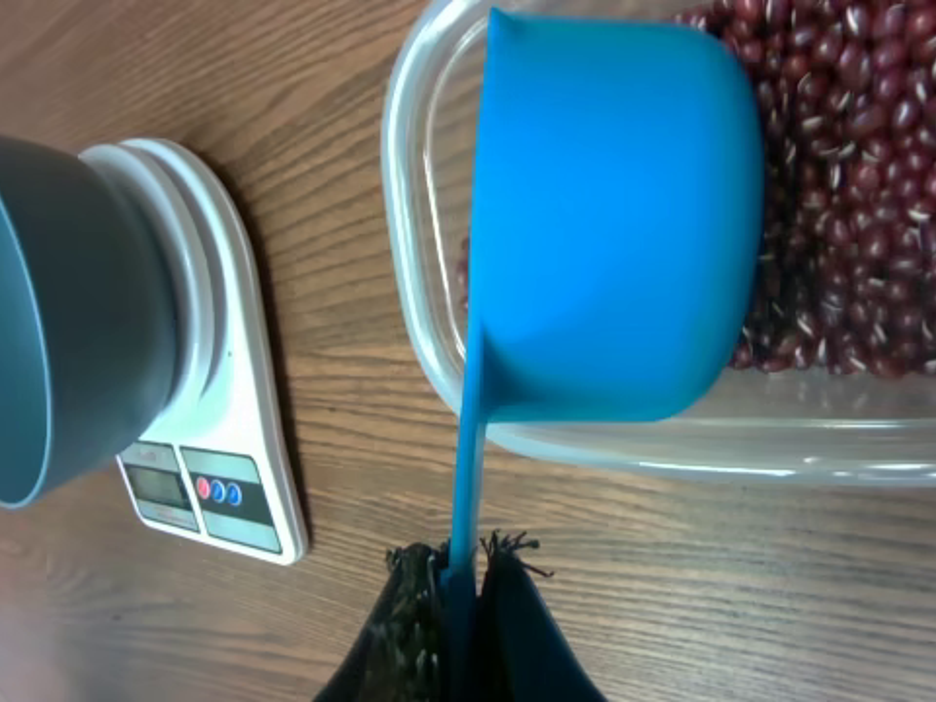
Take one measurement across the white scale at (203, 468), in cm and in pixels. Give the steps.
Actual size: about 21.8 cm
Edge pixels: (144, 138), (221, 547)
Size in the image = sqrt((221 - 144)^2 + (547 - 138)^2) = 416 px
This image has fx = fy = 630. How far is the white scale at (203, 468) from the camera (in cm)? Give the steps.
Distance = focal length * actual size / size in the image = 630 * 21.8 / 416 = 33.0 cm
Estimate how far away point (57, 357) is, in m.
0.227
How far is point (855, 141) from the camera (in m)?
0.140
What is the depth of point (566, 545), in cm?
24.0
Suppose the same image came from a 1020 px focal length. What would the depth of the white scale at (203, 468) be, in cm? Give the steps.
Distance = focal length * actual size / size in the image = 1020 * 21.8 / 416 = 53.5 cm
